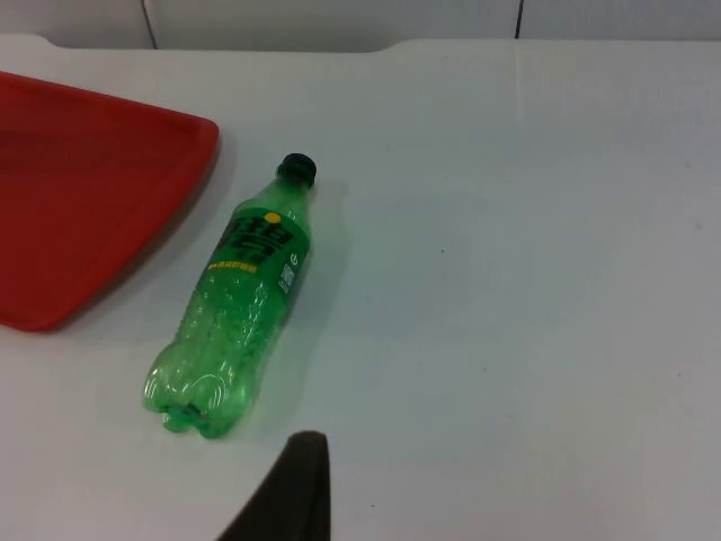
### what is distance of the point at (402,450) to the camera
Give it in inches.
16.6 in

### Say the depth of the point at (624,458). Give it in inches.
16.2 in

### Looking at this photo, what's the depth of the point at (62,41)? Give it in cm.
77.3 cm

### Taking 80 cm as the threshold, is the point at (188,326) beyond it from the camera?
no

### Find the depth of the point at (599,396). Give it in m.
0.440 m

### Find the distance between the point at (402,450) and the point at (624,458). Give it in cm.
13.2 cm

